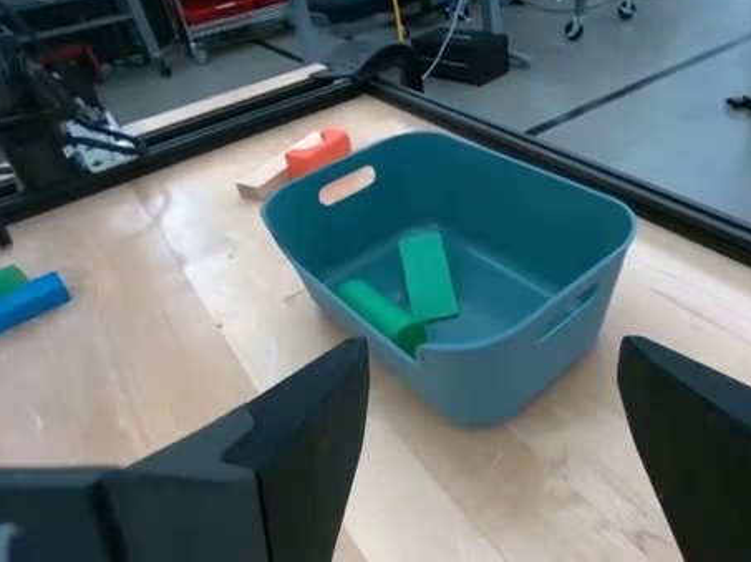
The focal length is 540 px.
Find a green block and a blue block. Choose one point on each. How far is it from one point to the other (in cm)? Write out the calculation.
Green block: pixel (425, 262), depth ≈ 36.1 cm
Blue block: pixel (4, 312), depth ≈ 38.1 cm
Gap in the image plane ≈ 30.6 cm
Depth gap = 38.1 − 36.1 = 2.0 cm
Distance = √(gap in the image plane² + depth gap²) = √(30.6² + 2.0²) = 30.7 cm
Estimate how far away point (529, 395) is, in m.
0.271
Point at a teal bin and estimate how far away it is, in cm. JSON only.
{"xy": [534, 231], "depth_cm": 34.5}
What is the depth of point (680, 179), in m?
2.013
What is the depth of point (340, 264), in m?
0.394
